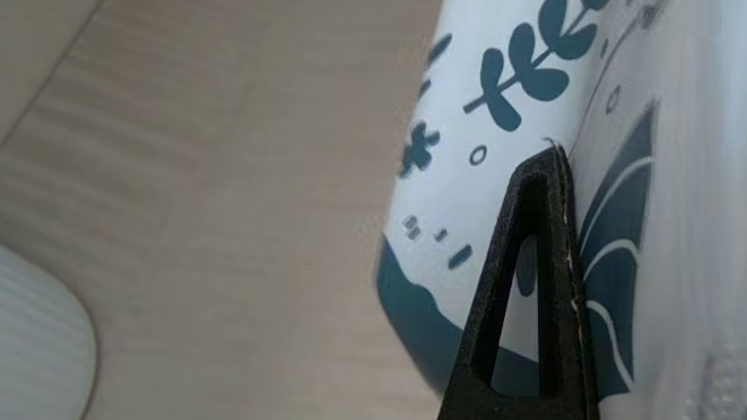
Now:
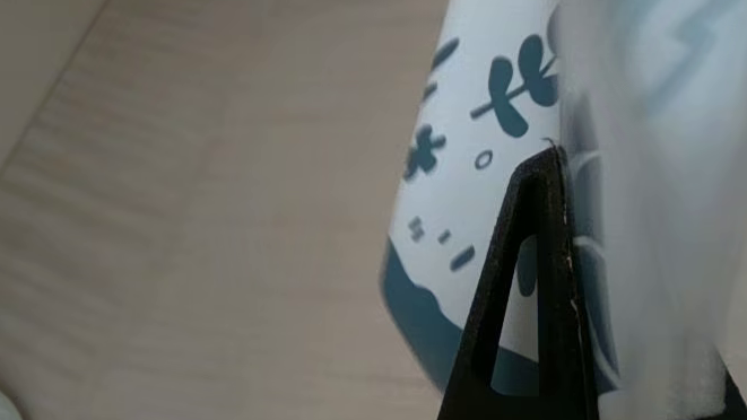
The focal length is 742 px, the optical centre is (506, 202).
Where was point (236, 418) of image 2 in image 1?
[286, 304]
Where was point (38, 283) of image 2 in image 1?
[81, 196]
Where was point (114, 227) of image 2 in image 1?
[155, 151]
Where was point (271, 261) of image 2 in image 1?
[310, 182]
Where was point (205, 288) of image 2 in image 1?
[248, 203]
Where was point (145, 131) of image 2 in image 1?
[179, 72]
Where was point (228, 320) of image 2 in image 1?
[273, 228]
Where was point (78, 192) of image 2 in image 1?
[115, 120]
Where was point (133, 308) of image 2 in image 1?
[180, 218]
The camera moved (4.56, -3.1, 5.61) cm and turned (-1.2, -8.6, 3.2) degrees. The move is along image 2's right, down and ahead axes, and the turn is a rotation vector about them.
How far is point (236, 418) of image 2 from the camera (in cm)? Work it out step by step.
Same point in image 1: (286, 304)
Lens distortion: small
Without the rotation = (286, 304) rotated by (1.2, 8.6, -3.2) degrees = (409, 294)
Disparity in x = 409 - 236 = 173 px
Pixels from centre = 409 - 506 = -97 px
Depth = (focal length × move right - pixels from centre × move ahead) / disparity = (742 × 4.56 - (-97) × 5.61) / 173 = (3383.52 - (-544.17)) / 173 = 3927.69 / 173 = 22.7 cm
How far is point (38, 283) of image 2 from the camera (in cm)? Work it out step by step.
Same point in image 1: (81, 196)
Lens distortion: small
Without the rotation = (81, 196) rotated by (1.2, 8.6, -3.2) degrees = (218, 201)
Disparity in x = 218 - 38 = 180 px
Pixels from centre = 218 - 506 = -288 px
Depth = (focal length × move right - pixels from centre × move ahead) / disparity = (742 × 4.56 - (-288) × 5.61) / 180 = (3383.52 - (-1615.68)) / 180 = 4999.2 / 180 = 27.8 cm
